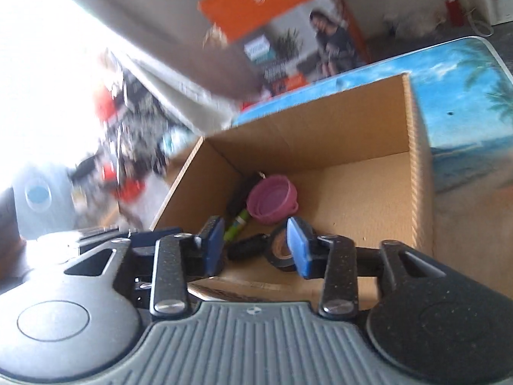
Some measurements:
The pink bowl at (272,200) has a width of 0.077 metres.
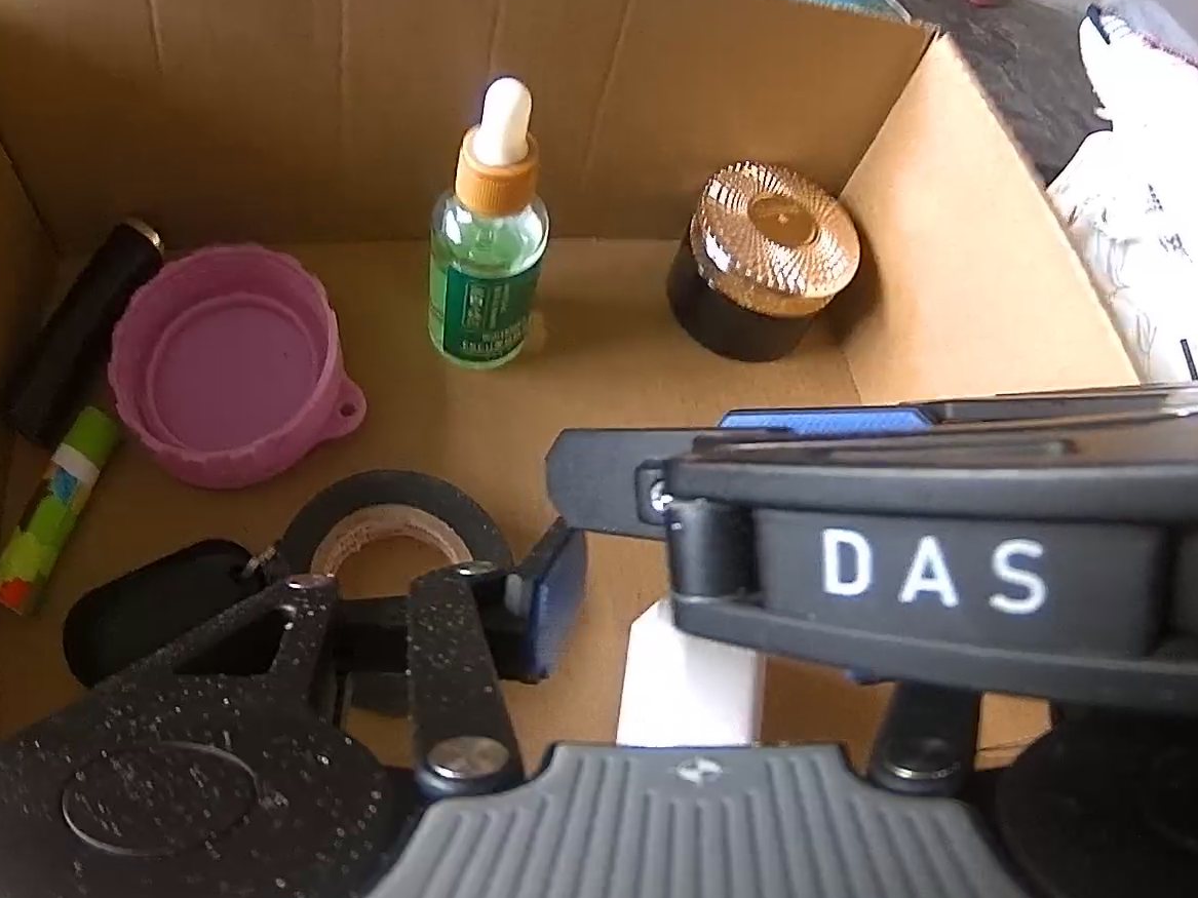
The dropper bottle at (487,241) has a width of 0.032 metres.
